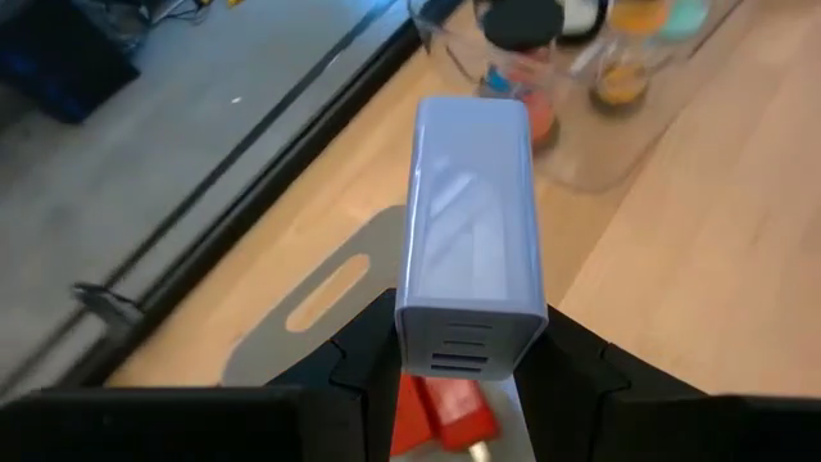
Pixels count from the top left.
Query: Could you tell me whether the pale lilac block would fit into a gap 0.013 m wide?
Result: no
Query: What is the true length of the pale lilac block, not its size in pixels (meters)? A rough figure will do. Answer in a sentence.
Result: At full length, the pale lilac block measures close to 0.07 m.
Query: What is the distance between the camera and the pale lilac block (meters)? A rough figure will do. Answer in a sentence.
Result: The estimated depth of the pale lilac block from the camera is 0.08 m.
